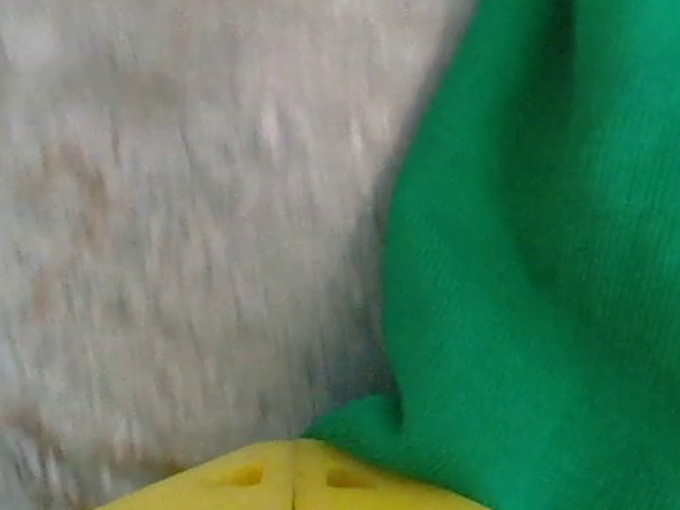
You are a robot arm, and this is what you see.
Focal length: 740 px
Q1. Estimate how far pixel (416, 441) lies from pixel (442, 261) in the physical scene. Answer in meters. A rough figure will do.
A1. 0.02 m

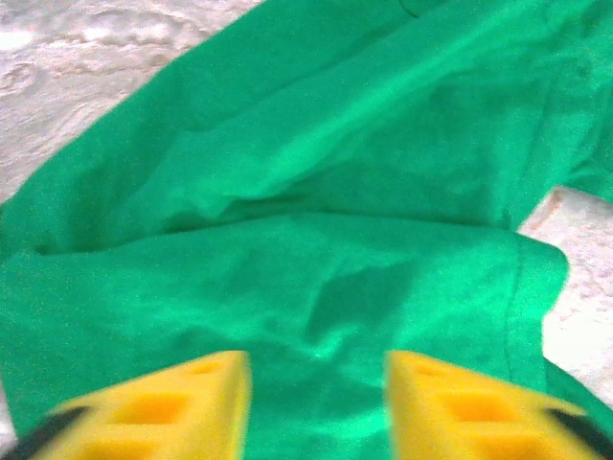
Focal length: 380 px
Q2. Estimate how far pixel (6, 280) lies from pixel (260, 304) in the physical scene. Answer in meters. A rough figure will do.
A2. 0.12 m

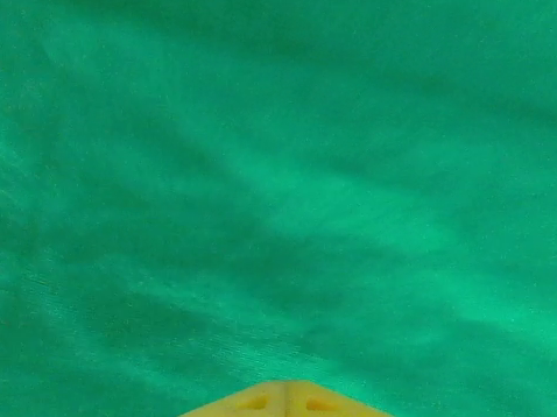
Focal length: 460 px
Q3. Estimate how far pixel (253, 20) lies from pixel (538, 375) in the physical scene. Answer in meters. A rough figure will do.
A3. 0.12 m

